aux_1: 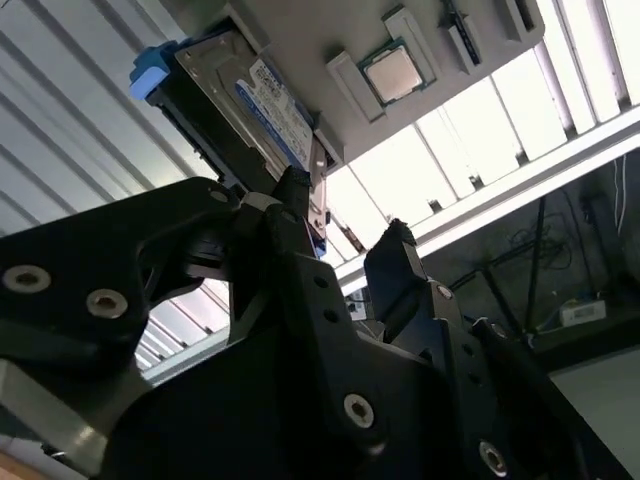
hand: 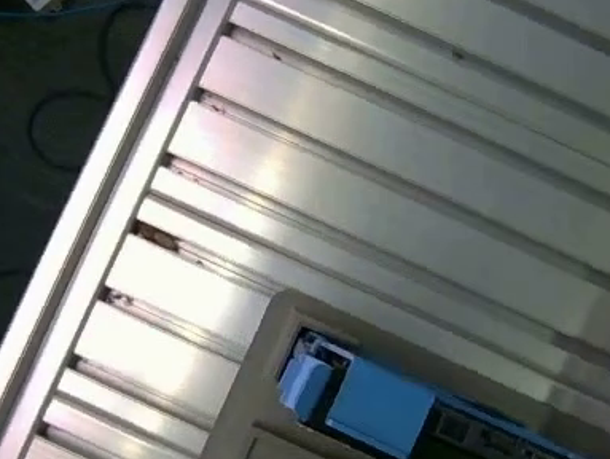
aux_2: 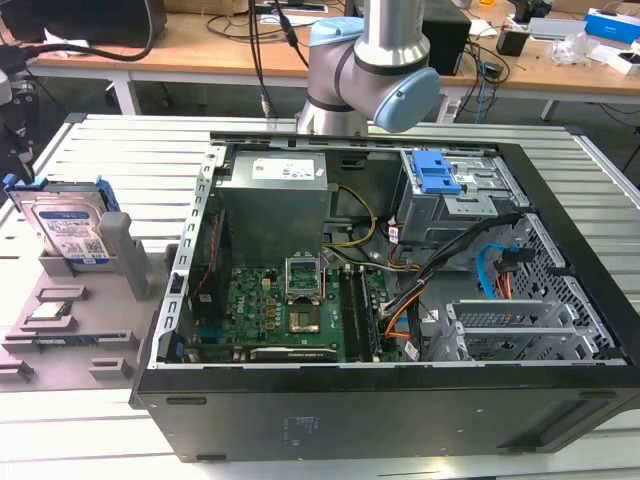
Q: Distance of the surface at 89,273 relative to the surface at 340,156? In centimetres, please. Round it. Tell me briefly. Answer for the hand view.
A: Around 15 cm, point to point.
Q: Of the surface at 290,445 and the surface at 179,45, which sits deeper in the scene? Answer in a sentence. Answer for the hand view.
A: I think the surface at 179,45.
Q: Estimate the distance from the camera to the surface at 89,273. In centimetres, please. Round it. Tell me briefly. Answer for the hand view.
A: Somewhere near 34 cm.
